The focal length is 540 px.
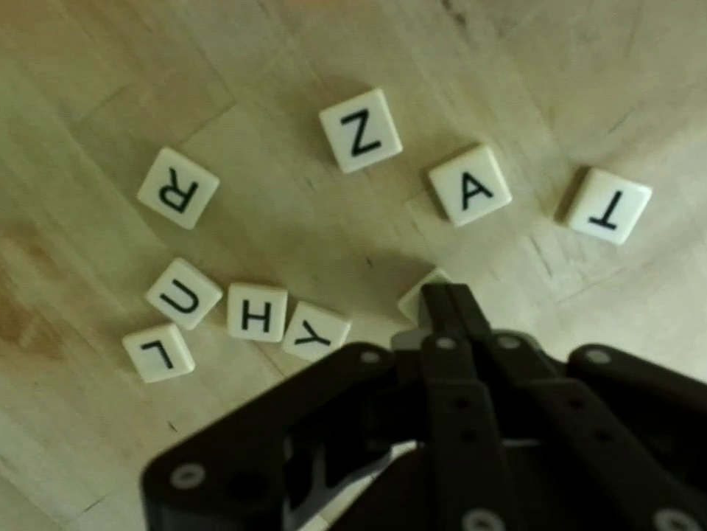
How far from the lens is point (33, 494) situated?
0.21m

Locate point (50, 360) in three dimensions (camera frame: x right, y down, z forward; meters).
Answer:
(-0.106, 0.033, 0.188)

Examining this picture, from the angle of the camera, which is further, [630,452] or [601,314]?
[601,314]

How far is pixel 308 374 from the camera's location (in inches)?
4.49

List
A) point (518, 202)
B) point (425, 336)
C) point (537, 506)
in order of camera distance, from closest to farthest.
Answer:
point (537, 506), point (425, 336), point (518, 202)

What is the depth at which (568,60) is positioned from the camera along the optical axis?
0.15 m

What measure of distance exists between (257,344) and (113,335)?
0.162ft

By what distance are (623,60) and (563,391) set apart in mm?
97

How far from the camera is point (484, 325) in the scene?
5.51 inches

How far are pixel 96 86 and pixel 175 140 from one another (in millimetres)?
26

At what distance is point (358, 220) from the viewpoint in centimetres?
16.6

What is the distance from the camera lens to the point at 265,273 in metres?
0.17

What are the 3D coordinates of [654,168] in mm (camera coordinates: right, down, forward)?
(87, -28, 159)

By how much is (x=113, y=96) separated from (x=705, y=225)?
0.586 ft

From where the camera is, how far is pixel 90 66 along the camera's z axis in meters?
0.15

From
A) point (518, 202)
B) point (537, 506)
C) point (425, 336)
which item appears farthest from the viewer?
point (518, 202)

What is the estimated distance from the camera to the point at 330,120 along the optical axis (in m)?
0.15

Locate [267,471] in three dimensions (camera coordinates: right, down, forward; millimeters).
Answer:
(-14, 34, 88)

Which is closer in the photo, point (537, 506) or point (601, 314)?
point (537, 506)

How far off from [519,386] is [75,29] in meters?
0.15

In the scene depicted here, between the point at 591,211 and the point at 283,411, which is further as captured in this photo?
the point at 591,211

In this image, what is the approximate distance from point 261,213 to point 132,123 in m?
0.04

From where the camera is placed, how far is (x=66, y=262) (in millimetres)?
174
